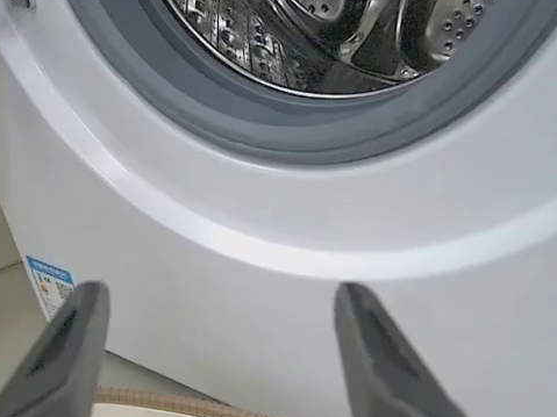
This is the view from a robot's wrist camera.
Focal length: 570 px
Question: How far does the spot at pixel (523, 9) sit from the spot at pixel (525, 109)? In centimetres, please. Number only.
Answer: 5

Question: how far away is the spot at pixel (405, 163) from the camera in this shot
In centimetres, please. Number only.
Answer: 36

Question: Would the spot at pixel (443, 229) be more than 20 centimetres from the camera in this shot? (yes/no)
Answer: Yes

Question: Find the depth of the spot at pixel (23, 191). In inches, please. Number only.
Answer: 21

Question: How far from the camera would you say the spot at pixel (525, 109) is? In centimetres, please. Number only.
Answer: 31

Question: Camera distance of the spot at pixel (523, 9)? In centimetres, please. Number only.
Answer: 29

